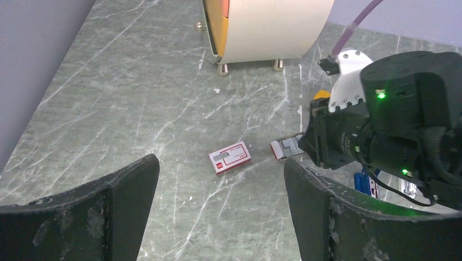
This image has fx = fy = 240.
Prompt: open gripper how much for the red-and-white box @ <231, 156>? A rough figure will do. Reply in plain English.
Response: To fit around the red-and-white box @ <231, 156>, the fingers should spread 4 centimeters.

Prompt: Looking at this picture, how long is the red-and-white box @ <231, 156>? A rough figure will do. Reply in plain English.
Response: Taking its longest dimension, the red-and-white box @ <231, 156> measures about 7 centimeters.

